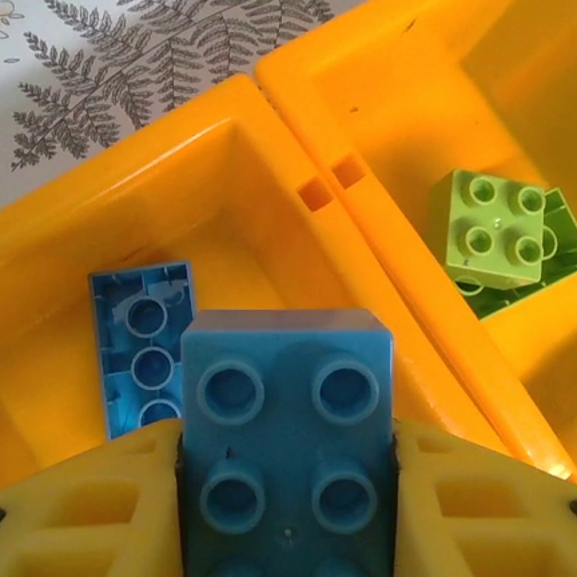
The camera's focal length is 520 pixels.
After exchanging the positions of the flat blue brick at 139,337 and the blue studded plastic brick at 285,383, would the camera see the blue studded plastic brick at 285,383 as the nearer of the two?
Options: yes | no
no
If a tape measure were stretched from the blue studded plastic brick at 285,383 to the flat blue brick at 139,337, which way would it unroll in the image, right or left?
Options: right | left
left
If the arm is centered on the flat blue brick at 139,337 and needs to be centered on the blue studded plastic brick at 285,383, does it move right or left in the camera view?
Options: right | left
right
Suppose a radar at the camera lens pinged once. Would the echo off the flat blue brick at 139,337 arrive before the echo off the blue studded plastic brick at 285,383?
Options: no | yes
no
